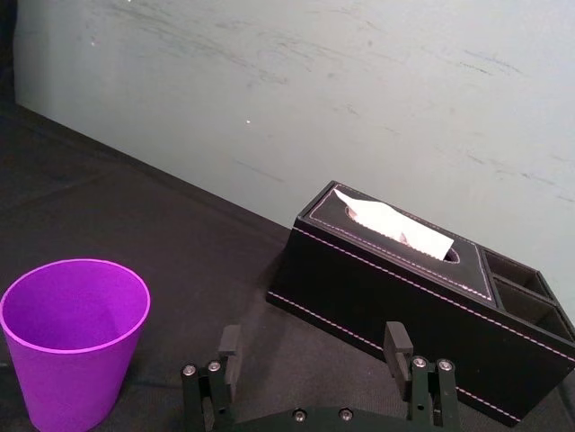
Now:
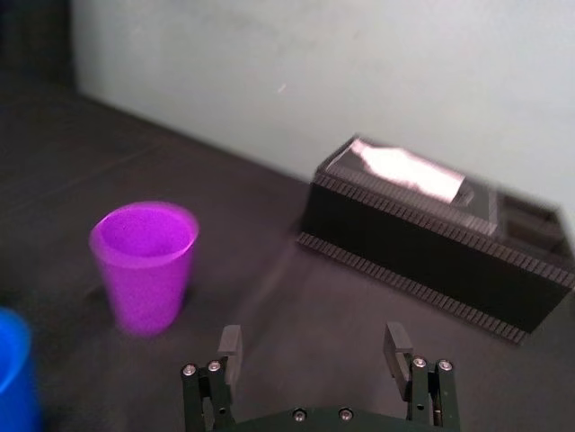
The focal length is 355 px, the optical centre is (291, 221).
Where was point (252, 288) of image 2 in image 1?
[215, 357]
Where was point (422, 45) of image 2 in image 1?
[393, 93]
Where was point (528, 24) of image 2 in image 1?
[492, 85]
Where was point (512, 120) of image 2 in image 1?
[476, 172]
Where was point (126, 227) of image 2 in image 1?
[56, 286]
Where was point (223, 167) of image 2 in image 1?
[182, 203]
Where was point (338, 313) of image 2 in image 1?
[317, 389]
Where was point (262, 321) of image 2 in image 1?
hidden
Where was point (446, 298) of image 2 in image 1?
hidden
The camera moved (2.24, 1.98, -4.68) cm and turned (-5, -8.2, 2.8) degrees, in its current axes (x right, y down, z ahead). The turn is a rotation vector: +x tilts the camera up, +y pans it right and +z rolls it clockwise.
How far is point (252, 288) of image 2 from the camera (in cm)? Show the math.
Match in image 1: (215, 357)
Lens distortion: small
With the camera's turn undone = (215, 357) rotated by (5, 8.2, -2.8) degrees = (274, 323)
Shift in y = 323 - 288 = 35 px
Pixels from centre = 323 - 221 = 102 px
Depth = (focal length · move down - pixels from centre · move ahead) / shift = (355 · 1.98 - 102 · (-4.68)) / 35 = (702.9 - (-477.36)) / 35 = 1180.26 / 35 = 33.7 cm
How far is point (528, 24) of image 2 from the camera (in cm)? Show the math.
Match in image 1: (492, 85)
Lens distortion: small
With the camera's turn undone = (492, 85) rotated by (5, 8.2, -2.8) degrees = (567, 19)
Shift in x = 567 - 528 = 39 px
Pixels from centre = 567 - 291 = 276 px
Depth = (focal length · move right - pixels from centre · move ahead) / shift = (355 · 2.24 - 276 · (-4.68)) / 39 = (795.2 - (-1291.68)) / 39 = 2086.88 / 39 = 53.5 cm
